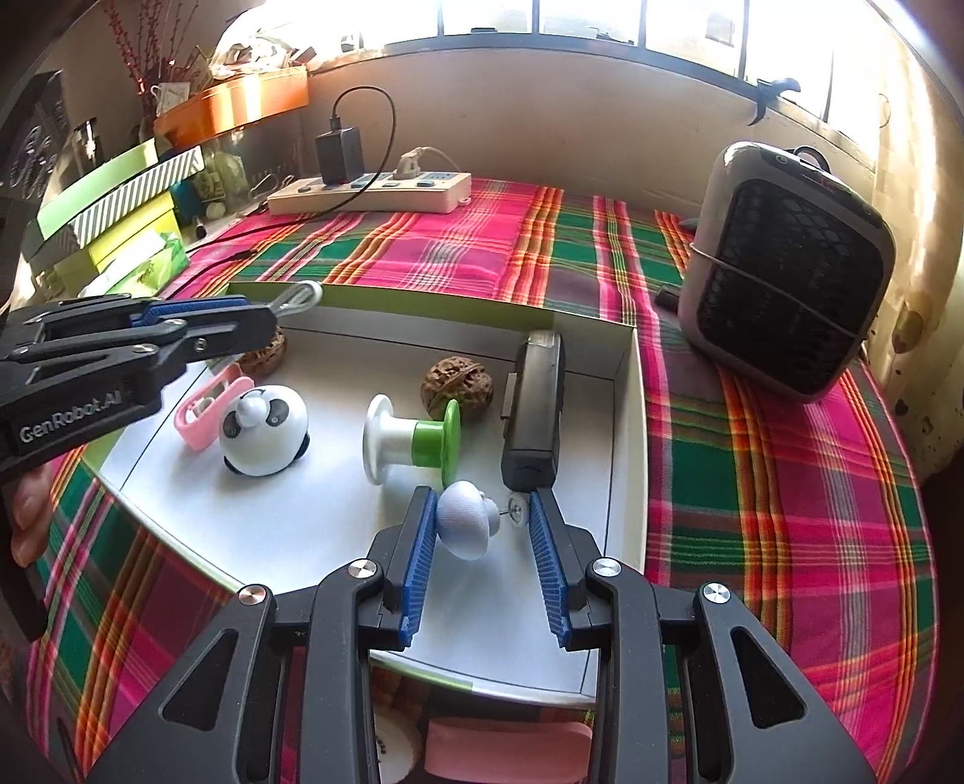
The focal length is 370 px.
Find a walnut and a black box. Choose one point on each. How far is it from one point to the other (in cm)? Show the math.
Walnut: at (457, 386), depth ≈ 14.6 cm
Black box: at (533, 410), depth ≈ 13.3 cm
Gap in the image plane ≈ 3.0 cm
Depth gap = 14.6 - 13.3 = 1.3 cm
Straight-line distance = √(gap in the image plane² + depth gap²) = √(3.0² + 1.3²) = 3.3 cm
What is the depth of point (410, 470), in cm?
14.6
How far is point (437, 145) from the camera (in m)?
0.449
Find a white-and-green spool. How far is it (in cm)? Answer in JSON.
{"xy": [413, 437], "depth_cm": 12.7}
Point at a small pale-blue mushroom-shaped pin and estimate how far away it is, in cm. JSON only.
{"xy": [464, 524], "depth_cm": 10.5}
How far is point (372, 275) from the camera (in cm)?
24.8
